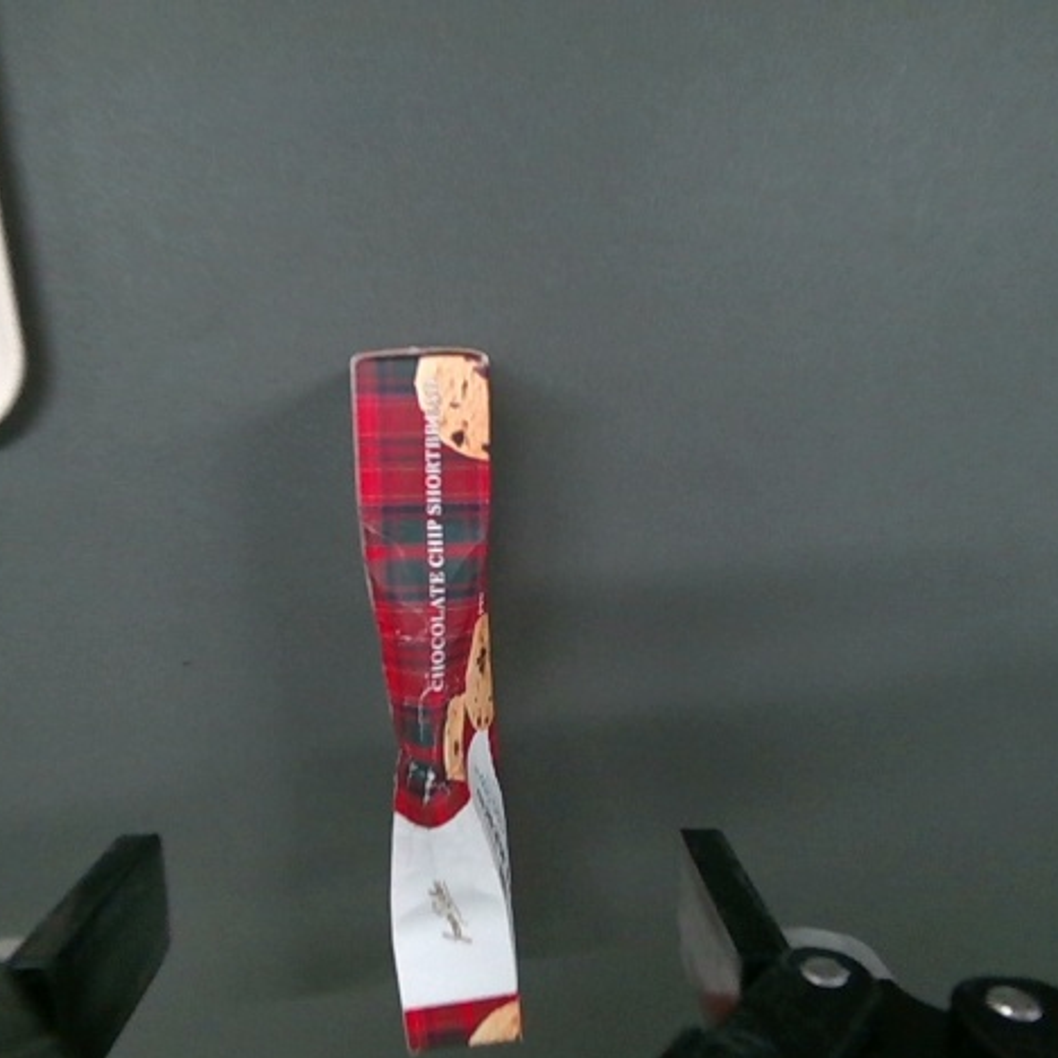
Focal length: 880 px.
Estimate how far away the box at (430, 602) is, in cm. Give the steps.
True size: about 22.8 cm
Opposite edges: (418, 348), (453, 1044)
Size in pixels = sqrt((453 - 418)^2 + (1044 - 348)^2) = 697 px
Distance = focal length * true size / size in pixels = 880 * 22.8 / 697 = 28.8 cm
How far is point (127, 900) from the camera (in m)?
0.132
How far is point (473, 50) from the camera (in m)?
0.317
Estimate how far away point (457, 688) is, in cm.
26.8
